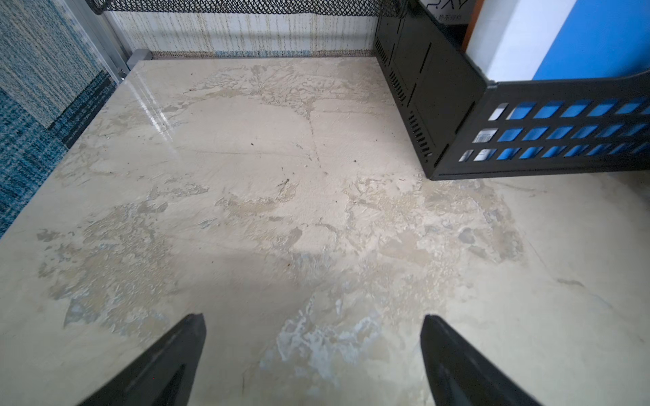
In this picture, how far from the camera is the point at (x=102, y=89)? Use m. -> 0.320 m
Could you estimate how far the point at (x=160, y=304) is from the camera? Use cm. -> 15.6 cm
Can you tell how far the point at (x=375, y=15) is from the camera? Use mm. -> 283 mm
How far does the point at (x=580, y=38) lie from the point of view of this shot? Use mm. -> 140 mm
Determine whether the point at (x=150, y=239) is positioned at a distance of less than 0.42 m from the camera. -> yes
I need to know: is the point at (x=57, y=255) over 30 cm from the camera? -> no
